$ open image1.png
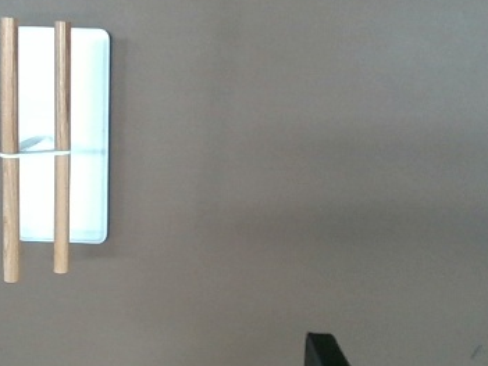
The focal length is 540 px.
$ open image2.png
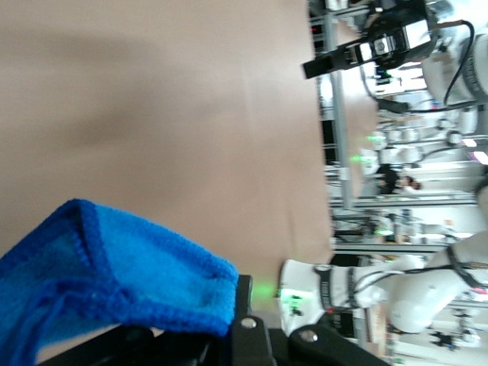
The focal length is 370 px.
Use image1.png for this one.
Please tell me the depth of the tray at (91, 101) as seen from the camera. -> ~58.2 centimetres.
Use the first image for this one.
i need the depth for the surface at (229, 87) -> ~60.3 centimetres.
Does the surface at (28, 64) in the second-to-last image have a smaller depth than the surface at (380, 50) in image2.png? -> No.
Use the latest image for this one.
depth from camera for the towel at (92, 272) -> ~14.3 centimetres.
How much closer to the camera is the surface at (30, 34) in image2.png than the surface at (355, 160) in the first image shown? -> 23.9 centimetres.
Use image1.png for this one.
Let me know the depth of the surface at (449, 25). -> ~61.7 centimetres.
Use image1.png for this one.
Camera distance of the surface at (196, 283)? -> ~64.2 centimetres.
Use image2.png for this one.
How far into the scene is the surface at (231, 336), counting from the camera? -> ~11.4 centimetres.
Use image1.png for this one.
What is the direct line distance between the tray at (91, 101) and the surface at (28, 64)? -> ~7.9 centimetres.
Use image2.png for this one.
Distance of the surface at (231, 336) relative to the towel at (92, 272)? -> ~6.3 centimetres.
